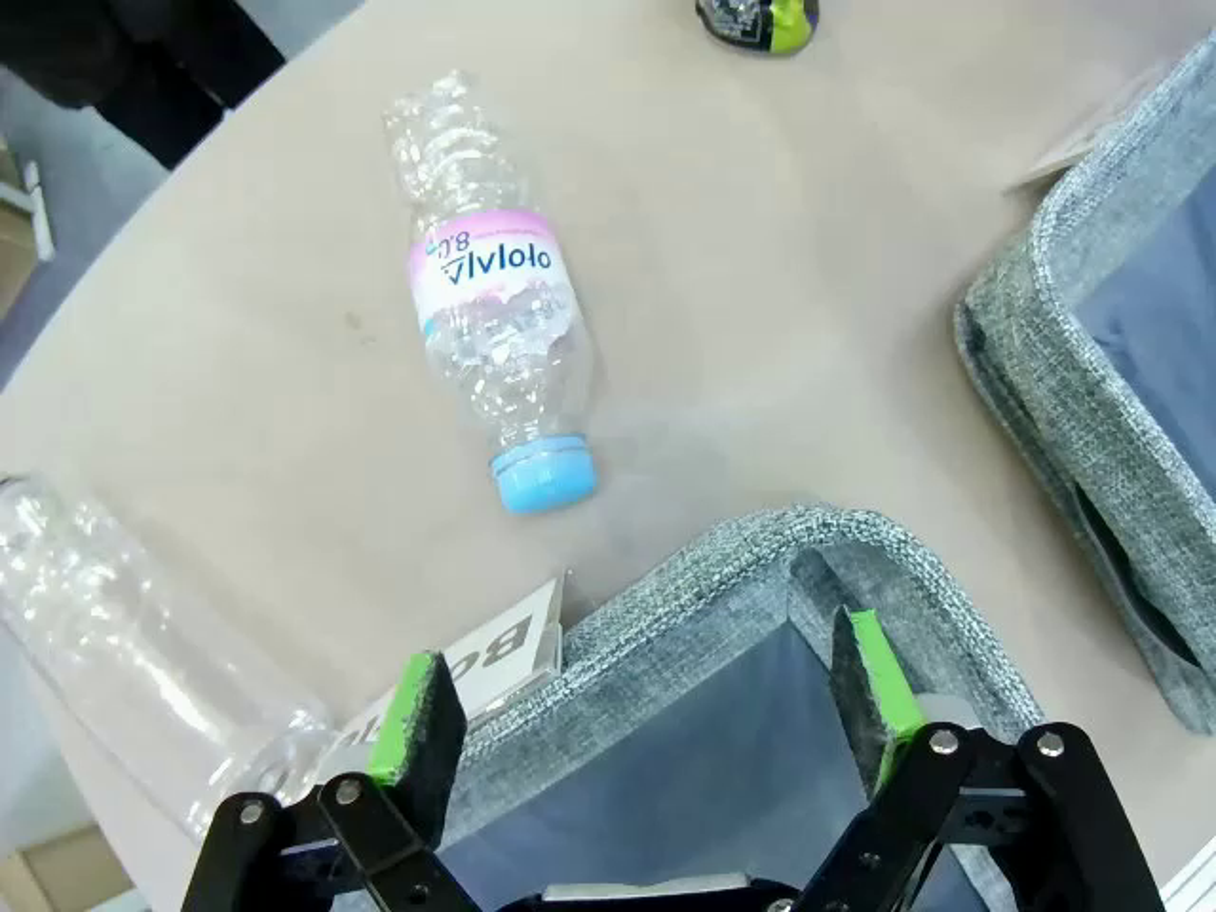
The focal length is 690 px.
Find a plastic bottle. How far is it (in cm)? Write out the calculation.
Position in the image: (504, 331)
Edges: (419, 318), (565, 270)
Apparent size = √((565 − 419)² + (318 − 270)²) = 154 px
Physical size ≈ 5.3 cm
Distance from the camera = focal length × physical size / apparent size = 690 × 5.3 / 154 = 23.7 cm
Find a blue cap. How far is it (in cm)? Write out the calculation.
Position in the image: (546, 474)
Edges: (498, 488), (590, 460)
Apparent size = √((590 − 498)² + (488 − 460)²) = 96 px
Physical size ≈ 3.2 cm
Distance from the camera = focal length × physical size / apparent size = 690 × 3.2 / 96 = 23.0 cm
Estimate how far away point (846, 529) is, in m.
0.163
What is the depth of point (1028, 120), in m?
0.237
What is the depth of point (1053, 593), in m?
0.221
